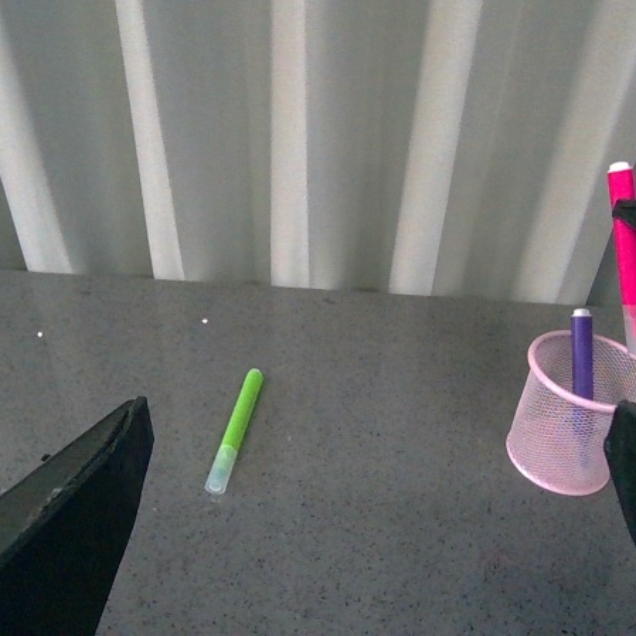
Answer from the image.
Aiming the tool tip at the green marker without moving forward requires 8.5 centimetres to the left and 25.7 centimetres down.
The green marker is at a depth of 43.9 centimetres.
